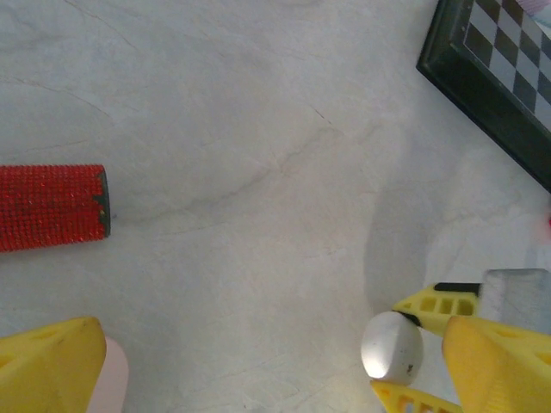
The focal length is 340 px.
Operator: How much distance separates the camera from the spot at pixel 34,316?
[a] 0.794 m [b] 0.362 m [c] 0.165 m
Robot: c
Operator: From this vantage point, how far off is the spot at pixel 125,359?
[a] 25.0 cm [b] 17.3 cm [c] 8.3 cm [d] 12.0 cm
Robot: b
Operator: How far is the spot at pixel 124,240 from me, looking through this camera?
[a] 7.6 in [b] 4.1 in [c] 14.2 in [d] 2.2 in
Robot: a
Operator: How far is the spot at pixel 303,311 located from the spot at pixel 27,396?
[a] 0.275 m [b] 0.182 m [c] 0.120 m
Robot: b
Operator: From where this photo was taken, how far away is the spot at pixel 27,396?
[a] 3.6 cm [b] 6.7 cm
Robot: b
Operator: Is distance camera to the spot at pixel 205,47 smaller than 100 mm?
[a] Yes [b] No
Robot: b
